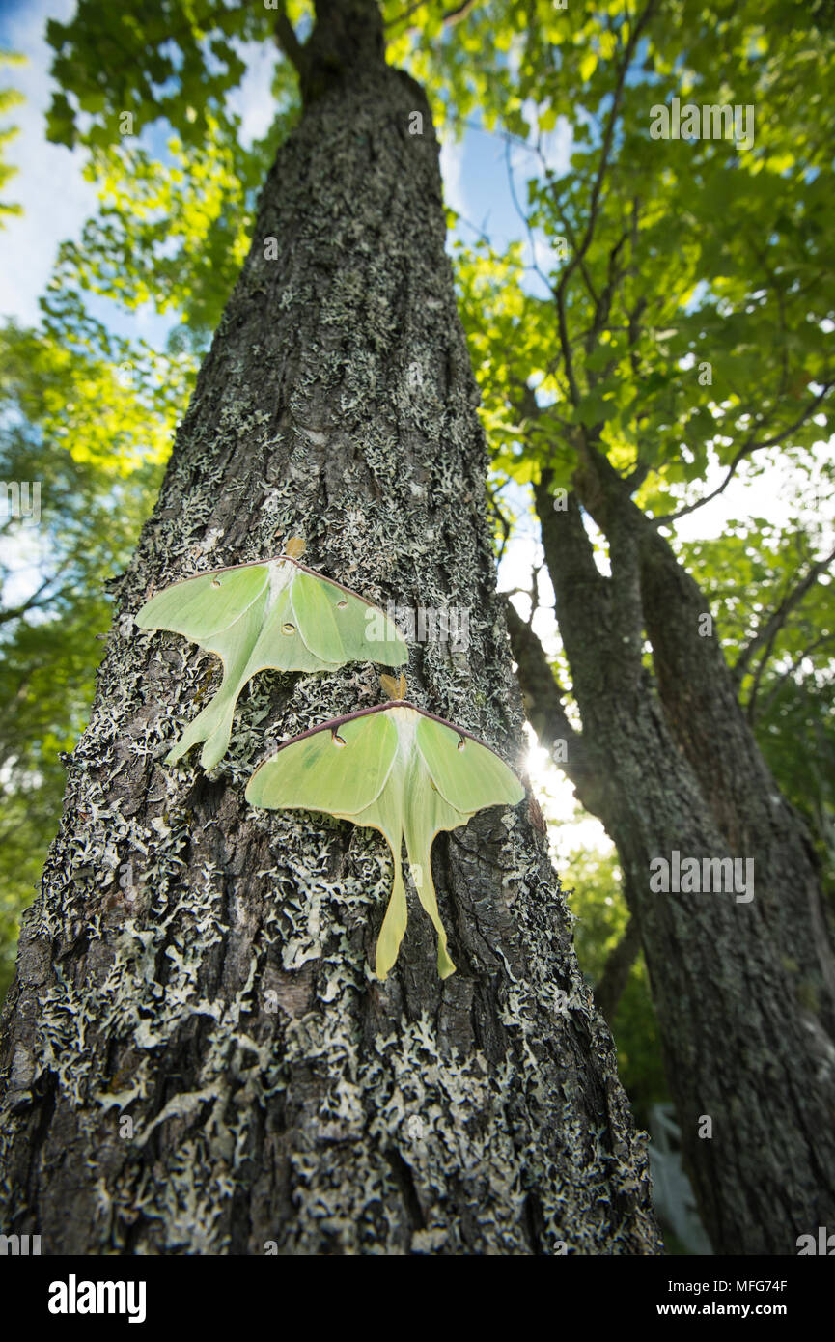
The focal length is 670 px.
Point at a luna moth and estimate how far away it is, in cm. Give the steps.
Location: (391, 792)
Opposite edges: (313, 728), (453, 964)
Size in the image = sqrt((453 - 313)^2 + (964 - 728)^2) = 274 px
Actual size: about 8.8 cm
Distance = focal length * actual size / size in the image = 670 * 8.8 / 274 = 21.5 cm
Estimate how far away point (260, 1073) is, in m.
0.195
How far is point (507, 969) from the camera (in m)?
0.223
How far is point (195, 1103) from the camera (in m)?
0.191
